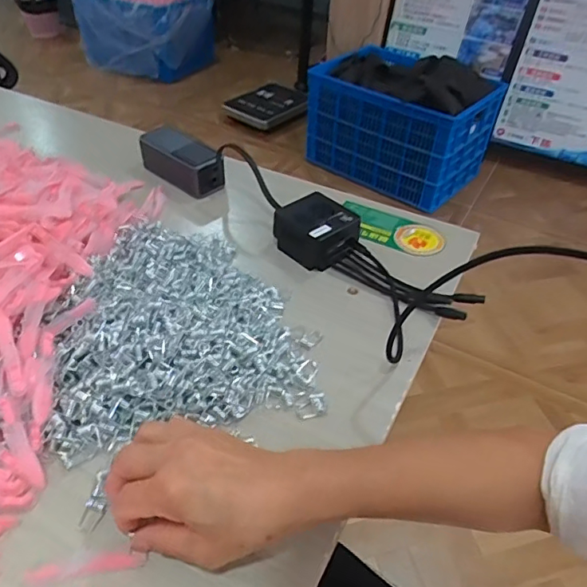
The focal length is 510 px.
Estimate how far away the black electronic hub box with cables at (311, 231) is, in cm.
60.0
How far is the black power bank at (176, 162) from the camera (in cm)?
70.4
